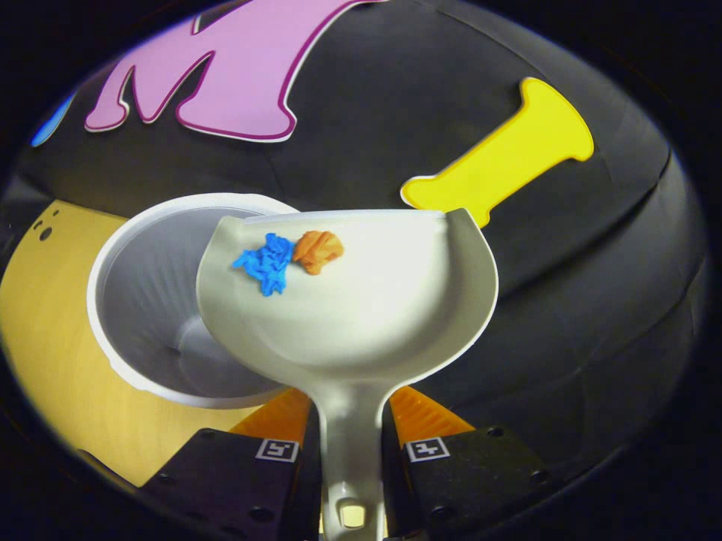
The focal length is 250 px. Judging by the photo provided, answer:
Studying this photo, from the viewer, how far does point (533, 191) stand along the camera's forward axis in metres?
0.26

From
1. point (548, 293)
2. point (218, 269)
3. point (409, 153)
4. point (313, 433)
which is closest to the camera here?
point (313, 433)

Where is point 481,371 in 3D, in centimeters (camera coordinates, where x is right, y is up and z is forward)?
(29.4, -27.2, 48.0)

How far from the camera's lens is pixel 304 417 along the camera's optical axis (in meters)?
0.09

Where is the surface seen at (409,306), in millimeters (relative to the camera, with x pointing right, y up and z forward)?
(33, -28, 159)

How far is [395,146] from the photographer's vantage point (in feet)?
0.75

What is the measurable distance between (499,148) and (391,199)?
160 mm

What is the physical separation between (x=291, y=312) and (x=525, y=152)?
0.33 meters

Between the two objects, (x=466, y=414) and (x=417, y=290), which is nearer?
(x=417, y=290)

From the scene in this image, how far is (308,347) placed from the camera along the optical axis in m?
0.15

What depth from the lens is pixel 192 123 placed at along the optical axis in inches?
7.00

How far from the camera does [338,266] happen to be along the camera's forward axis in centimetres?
17.0

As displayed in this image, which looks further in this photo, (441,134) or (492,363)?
(492,363)

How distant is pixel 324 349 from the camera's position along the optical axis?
14.5cm

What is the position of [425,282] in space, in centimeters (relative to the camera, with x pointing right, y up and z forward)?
(4.6, -0.9, 16.6)

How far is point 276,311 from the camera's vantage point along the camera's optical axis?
0.16 m

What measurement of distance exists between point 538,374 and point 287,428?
2.000ft

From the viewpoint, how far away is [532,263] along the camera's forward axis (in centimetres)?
37.4

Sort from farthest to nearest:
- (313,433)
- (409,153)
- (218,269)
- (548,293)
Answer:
1. (548,293)
2. (409,153)
3. (218,269)
4. (313,433)

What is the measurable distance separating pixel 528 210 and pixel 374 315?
31.0cm

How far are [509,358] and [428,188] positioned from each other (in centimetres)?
46.8

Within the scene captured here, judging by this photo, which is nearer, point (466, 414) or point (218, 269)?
point (218, 269)

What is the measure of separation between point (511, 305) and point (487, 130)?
1.317 feet
